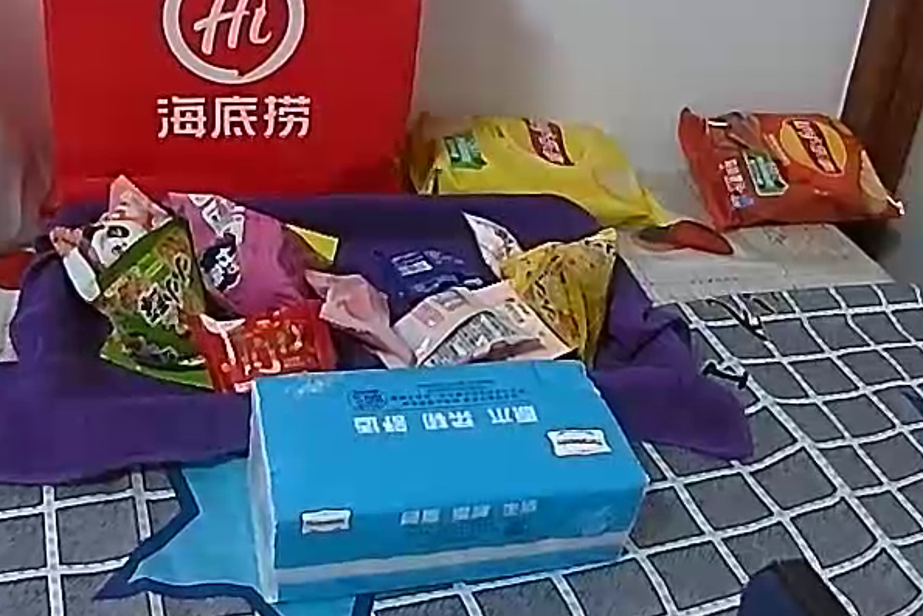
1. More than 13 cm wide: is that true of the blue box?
Nope
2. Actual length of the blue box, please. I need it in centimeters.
15.8
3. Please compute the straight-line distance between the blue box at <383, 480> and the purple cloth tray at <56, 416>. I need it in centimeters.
15.4
